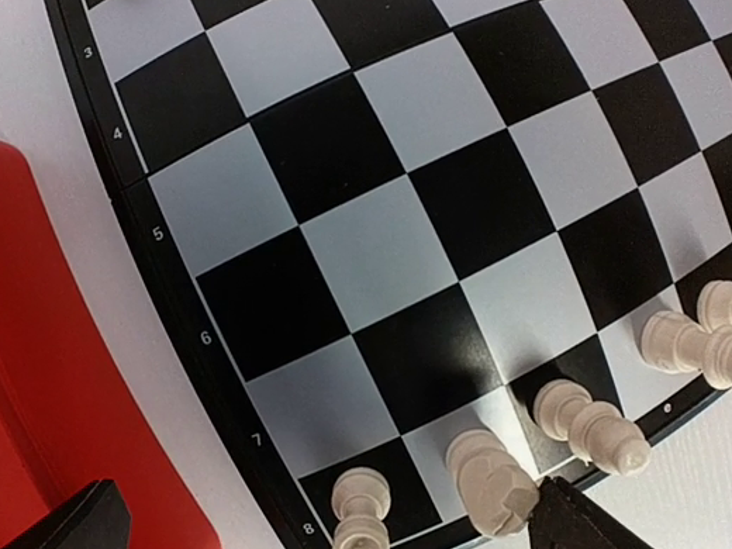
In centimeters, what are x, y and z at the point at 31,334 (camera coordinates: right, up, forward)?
(-8.8, -1.6, 10.4)

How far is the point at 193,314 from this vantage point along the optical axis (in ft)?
0.408

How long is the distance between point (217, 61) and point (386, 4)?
5.1 centimetres

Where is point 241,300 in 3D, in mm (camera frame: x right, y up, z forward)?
(-33, -7, 125)

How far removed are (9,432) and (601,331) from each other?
0.506 feet

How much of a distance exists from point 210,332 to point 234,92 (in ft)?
0.219

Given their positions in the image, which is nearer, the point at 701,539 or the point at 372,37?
the point at 372,37

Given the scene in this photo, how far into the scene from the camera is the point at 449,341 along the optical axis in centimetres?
12.6

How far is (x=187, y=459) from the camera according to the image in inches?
5.52

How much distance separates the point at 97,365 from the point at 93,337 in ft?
0.033

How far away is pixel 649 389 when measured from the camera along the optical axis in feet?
0.421

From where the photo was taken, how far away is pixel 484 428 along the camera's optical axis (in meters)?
0.127

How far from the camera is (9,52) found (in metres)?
0.134

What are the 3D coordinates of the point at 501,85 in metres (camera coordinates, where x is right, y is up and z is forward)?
(0.039, 0.053, 0.125)

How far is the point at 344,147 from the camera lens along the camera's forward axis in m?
0.124

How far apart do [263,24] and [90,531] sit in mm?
134

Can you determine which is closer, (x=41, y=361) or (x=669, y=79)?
(x=41, y=361)

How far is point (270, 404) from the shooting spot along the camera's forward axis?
0.412 ft

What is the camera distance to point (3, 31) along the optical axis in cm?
13.4

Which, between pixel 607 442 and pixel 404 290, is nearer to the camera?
pixel 607 442

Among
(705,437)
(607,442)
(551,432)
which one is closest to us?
(607,442)

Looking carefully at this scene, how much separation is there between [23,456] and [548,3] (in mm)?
185

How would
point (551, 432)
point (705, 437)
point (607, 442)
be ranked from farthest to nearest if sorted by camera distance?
point (705, 437) → point (551, 432) → point (607, 442)
